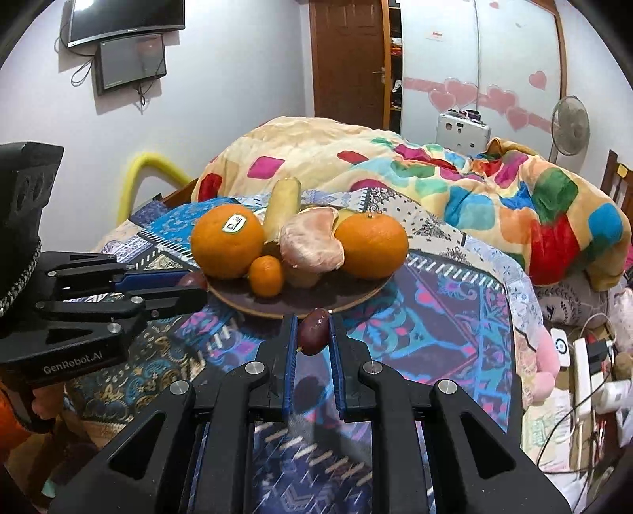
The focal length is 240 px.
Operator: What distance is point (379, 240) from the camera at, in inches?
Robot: 7 inches.
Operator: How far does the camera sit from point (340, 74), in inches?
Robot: 80 inches.
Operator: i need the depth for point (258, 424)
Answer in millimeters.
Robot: 125 millimeters.
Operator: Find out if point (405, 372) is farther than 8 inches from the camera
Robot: No.
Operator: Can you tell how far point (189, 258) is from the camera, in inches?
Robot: 11 inches.
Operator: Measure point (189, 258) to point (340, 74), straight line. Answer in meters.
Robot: 2.69 meters.
